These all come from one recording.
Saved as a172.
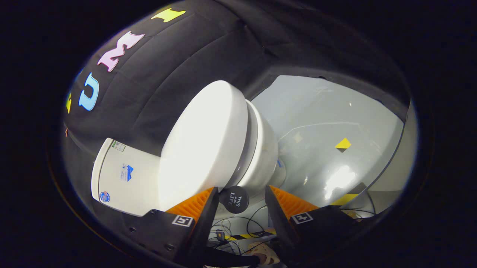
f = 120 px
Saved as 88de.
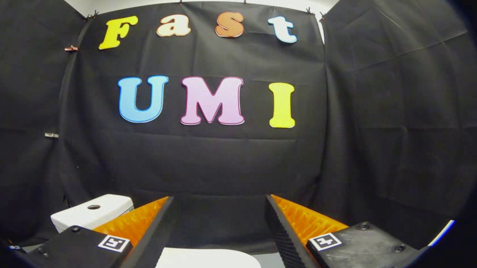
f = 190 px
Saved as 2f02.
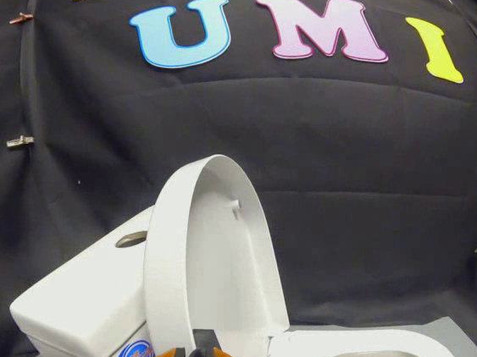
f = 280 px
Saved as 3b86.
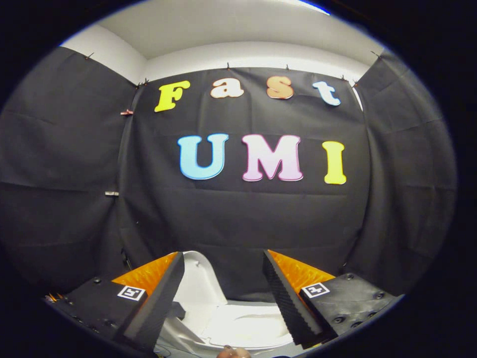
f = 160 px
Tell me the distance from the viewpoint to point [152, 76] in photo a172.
47.3cm
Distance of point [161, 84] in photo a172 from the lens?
53.8cm
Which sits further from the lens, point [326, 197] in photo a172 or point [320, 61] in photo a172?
point [320, 61] in photo a172
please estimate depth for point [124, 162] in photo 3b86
96.1cm
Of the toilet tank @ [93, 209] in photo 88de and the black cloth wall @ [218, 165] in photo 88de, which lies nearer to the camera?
the toilet tank
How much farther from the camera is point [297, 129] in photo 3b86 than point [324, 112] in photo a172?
54.5cm
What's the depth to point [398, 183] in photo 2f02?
75.4cm
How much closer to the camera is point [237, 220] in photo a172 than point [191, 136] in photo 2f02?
40.5cm
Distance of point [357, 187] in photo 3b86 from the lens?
87.4cm
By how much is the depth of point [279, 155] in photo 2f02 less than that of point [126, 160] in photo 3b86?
19.5cm
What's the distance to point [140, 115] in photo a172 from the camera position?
57.9cm
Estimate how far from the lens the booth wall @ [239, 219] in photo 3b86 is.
87.7cm
